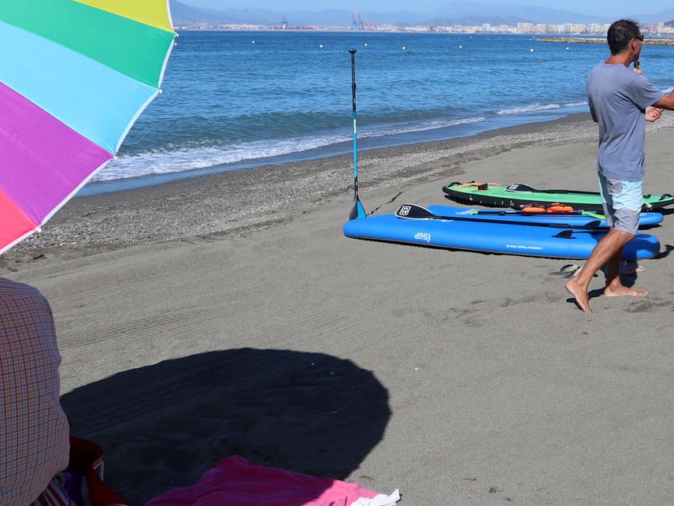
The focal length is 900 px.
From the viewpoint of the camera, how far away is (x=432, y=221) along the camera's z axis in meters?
8.69

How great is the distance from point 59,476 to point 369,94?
31280mm

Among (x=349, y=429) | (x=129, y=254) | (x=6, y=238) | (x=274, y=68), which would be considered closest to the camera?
(x=6, y=238)

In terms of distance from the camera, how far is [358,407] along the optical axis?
16.0 ft

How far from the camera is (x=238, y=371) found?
5.45m

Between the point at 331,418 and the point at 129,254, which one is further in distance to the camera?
the point at 129,254

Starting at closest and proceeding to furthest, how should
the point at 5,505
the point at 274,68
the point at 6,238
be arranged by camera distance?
the point at 6,238
the point at 5,505
the point at 274,68

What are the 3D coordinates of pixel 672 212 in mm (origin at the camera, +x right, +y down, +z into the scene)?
(3460, -435, 9652)

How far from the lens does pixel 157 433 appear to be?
461cm

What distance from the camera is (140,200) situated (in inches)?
511

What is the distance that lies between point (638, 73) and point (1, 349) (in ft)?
15.7

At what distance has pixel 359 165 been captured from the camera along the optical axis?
1657 centimetres

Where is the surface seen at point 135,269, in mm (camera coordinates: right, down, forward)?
(-1824, 143, 8047)

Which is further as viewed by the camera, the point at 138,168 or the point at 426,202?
the point at 138,168

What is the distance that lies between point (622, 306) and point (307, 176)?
357 inches

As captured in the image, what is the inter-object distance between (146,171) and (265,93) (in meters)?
18.8

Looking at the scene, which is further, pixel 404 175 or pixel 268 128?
pixel 268 128

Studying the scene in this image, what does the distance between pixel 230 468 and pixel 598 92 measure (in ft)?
12.0

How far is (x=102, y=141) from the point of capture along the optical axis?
7.57ft

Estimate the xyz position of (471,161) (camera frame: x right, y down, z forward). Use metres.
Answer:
(2.21, -1.52, 15.12)

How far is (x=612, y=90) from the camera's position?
19.9 ft

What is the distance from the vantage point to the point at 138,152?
19.0 metres

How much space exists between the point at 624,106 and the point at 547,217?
3.35 metres
